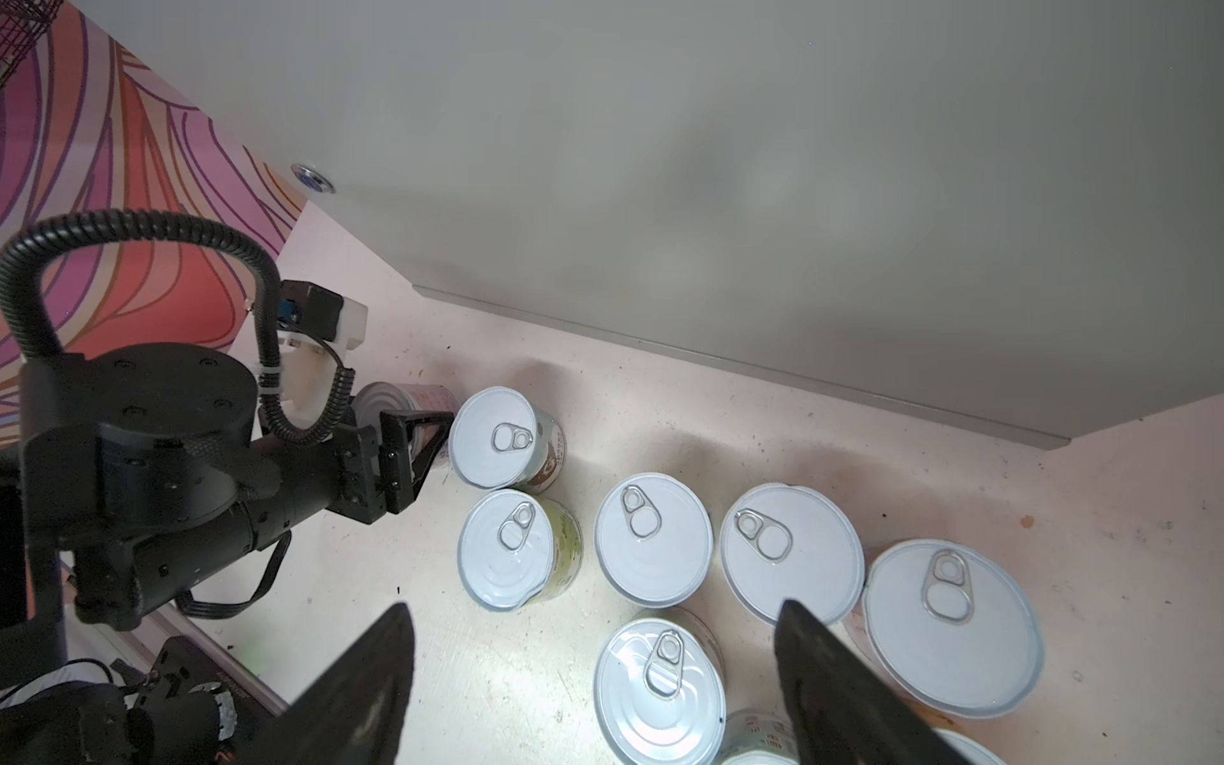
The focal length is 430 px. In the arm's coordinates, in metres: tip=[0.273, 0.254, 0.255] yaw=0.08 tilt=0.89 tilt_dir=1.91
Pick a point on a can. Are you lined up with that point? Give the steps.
Can: pixel (788, 540)
Going straight down, the gripper lands at: (676, 586)
Error right in the picture: about 0.065 m
Error up in the picture: about 0.023 m
Picture right, in the arm's axes = (cos(yaw), sin(yaw)) = (cos(0.08), sin(0.08)) = (0.997, 0.080)
Picture up, in the arm's axes = (-sin(yaw), cos(yaw)) = (-0.080, 0.997)
Move = error right * picture right + error up * picture up = 0.065 * (0.997, 0.080) + 0.023 * (-0.080, 0.997) = (0.063, 0.028) m
New position = tip + move = (0.273, 0.254) + (0.063, 0.028) = (0.336, 0.282) m
Length of the move = sqrt(0.063^2 + 0.028^2) = 0.069 m
Lined up (within 0.02 m)? 0.069 >= 0.02, so no
